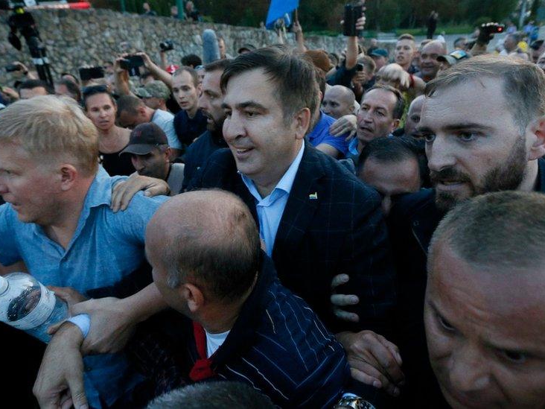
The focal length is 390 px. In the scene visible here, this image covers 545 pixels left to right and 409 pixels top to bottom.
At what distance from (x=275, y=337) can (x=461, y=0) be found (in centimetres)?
4709

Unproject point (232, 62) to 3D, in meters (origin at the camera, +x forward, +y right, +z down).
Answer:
(2.03, -0.21, -0.73)

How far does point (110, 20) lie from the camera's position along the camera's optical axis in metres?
14.9

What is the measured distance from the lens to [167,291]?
1.35m

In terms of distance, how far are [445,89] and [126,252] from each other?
1.53 meters

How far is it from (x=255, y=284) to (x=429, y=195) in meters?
1.06

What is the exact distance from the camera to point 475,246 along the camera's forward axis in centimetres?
91

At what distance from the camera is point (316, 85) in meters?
2.19

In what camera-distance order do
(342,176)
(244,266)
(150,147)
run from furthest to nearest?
(150,147) > (342,176) > (244,266)

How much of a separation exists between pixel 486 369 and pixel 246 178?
4.73 feet

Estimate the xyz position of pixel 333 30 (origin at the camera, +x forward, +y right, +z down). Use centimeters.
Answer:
(3278, 499, -1442)

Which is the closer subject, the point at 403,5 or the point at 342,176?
the point at 342,176

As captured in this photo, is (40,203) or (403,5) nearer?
(40,203)

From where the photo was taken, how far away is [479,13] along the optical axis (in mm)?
39281

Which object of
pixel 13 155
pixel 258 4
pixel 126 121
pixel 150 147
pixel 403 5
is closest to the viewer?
pixel 13 155

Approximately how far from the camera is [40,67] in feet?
23.0

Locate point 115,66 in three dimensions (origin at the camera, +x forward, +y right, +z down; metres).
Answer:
(6.41, -2.59, -2.27)

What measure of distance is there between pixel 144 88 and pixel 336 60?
540cm

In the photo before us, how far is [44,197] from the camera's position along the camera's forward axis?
1.66 m

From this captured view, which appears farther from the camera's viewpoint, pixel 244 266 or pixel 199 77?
pixel 199 77

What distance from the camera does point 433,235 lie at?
1.11 m

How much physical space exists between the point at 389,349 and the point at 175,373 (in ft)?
2.83

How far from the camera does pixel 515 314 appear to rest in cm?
84
